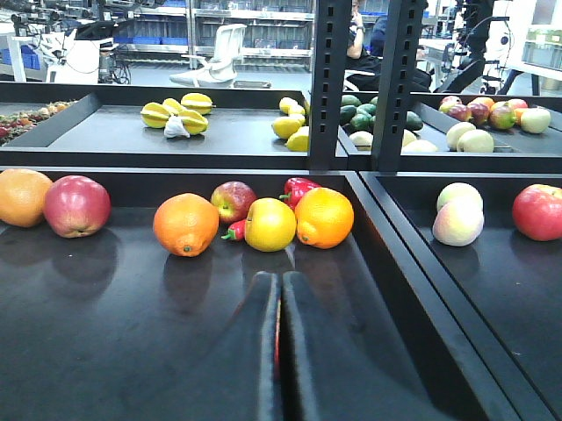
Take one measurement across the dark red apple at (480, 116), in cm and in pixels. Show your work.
Real size ≈ 7.6 cm
Edges: (477, 102), (482, 125)
Size in the image = √((482 - 477)² + (125 - 102)²) = 24 px
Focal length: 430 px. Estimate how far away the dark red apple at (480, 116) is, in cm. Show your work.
Distance = focal length · real size / size in the image = 430 · 7.6 / 24 = 136.2 cm
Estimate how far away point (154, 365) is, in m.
0.460
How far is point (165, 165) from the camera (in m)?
0.892
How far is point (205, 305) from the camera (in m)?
0.556
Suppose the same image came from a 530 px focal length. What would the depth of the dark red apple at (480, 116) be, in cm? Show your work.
Distance = focal length · real size / size in the image = 530 · 7.6 / 24 = 167.8 cm
